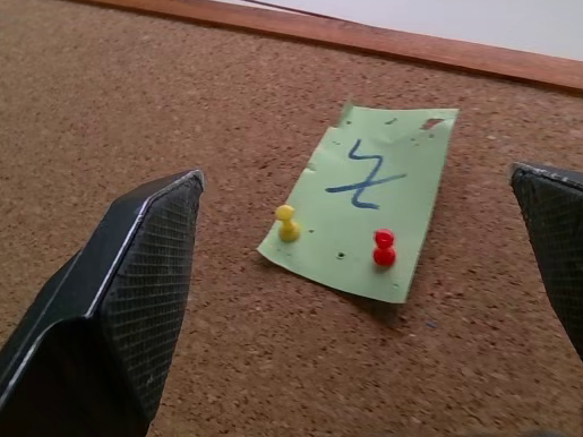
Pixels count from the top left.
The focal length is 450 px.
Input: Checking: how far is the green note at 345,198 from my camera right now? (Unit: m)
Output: 0.157 m from the camera.
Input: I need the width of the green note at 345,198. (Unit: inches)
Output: roughly 1.9 in
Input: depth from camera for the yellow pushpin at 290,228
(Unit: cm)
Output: About 14.9 cm from the camera.
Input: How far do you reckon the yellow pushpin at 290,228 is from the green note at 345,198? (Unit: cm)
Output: Close to 2.3 cm.
